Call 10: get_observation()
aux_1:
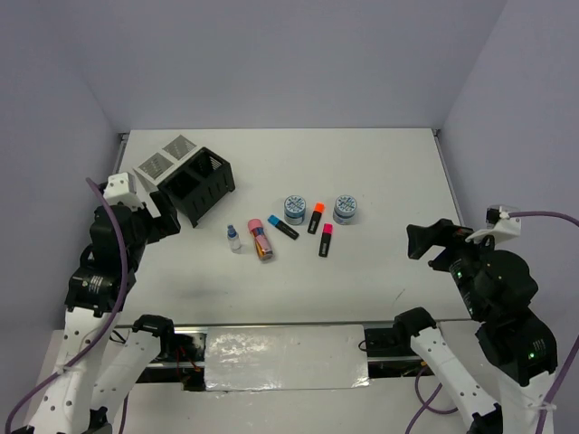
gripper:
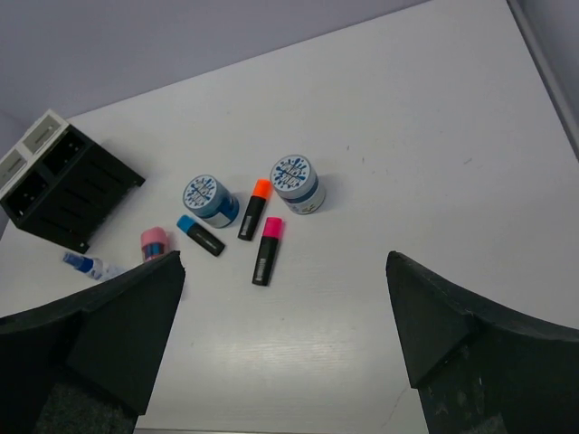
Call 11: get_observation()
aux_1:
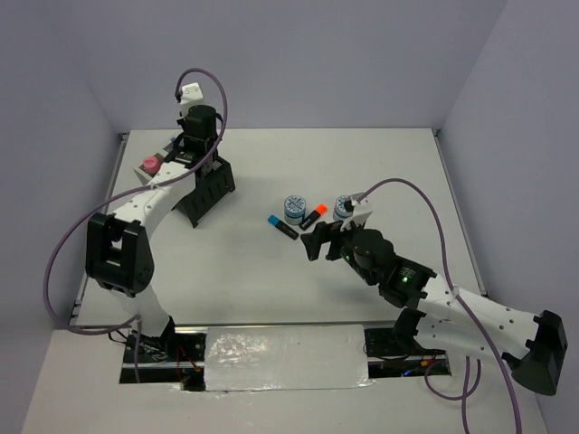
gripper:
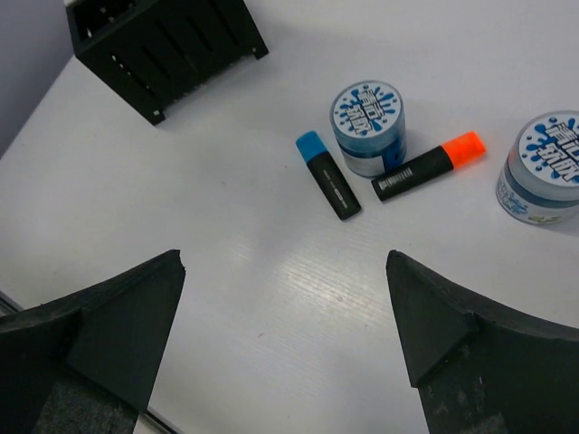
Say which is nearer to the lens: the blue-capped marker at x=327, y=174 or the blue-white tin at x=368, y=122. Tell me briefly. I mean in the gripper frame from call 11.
Looks like the blue-white tin.
